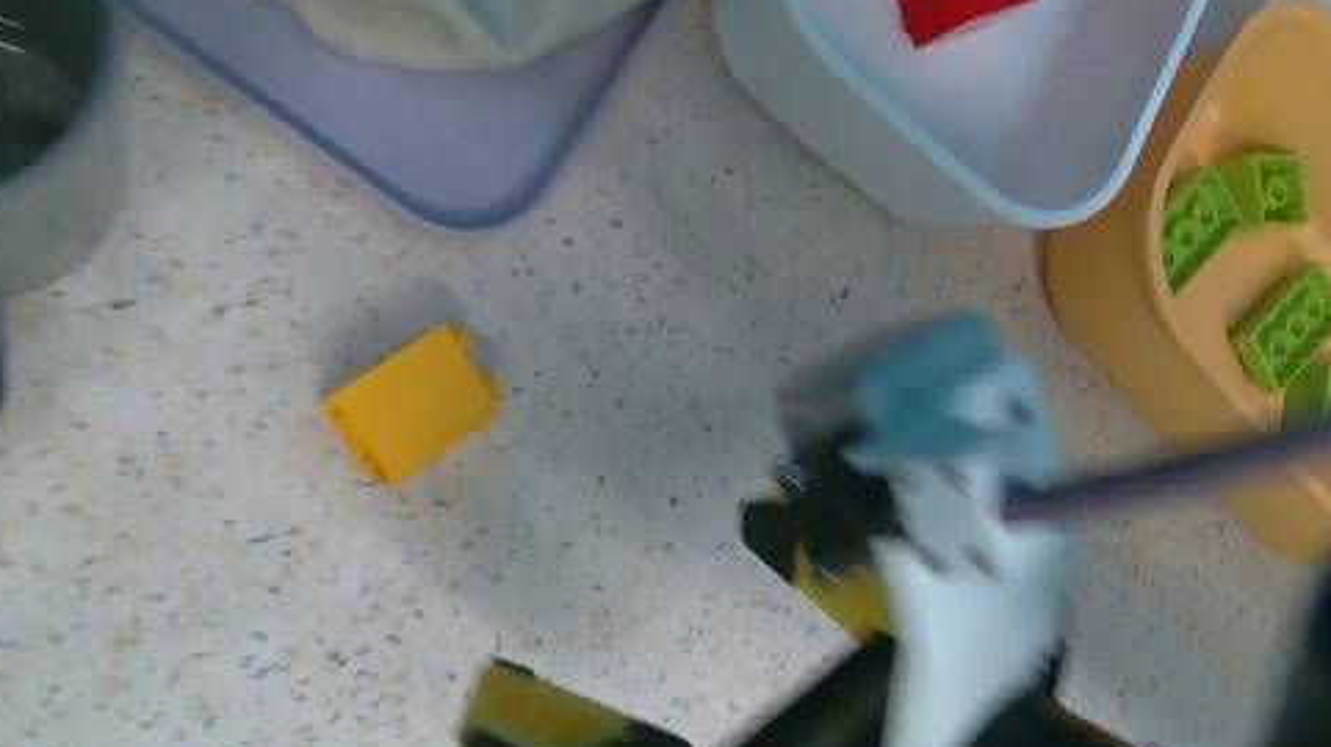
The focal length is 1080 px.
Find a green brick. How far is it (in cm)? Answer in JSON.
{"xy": [1265, 183], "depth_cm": 46.7}
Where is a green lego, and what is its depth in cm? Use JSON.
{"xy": [1282, 333], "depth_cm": 47.6}
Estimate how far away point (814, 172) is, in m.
0.40
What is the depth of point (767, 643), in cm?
38.5
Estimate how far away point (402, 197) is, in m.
0.33
